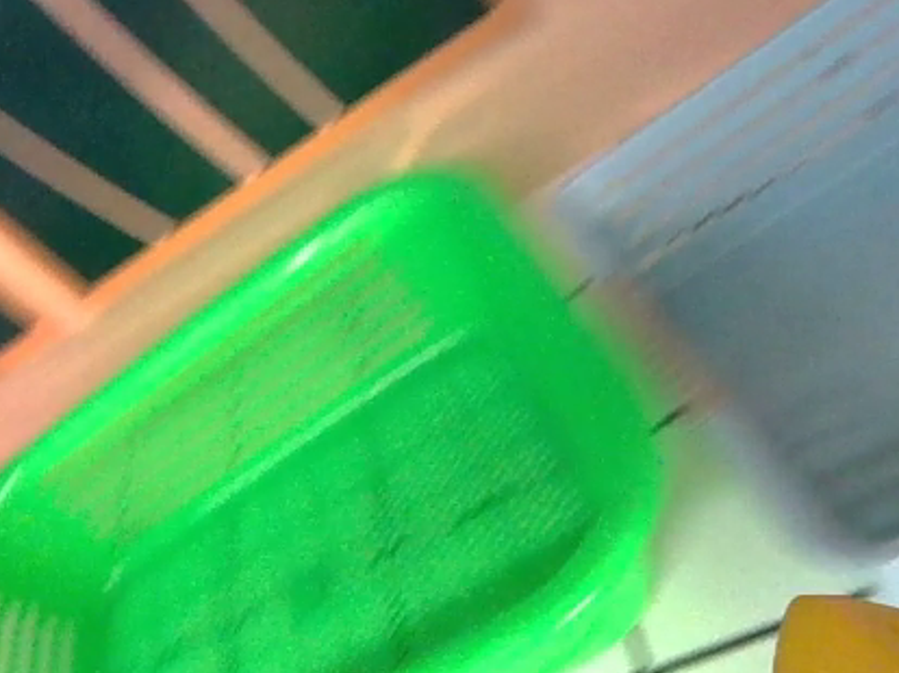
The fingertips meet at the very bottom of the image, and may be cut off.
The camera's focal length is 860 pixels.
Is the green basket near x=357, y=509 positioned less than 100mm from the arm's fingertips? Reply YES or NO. NO
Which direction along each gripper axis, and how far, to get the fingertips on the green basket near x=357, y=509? 11mm to the right, then 206mm down, then 289mm forward
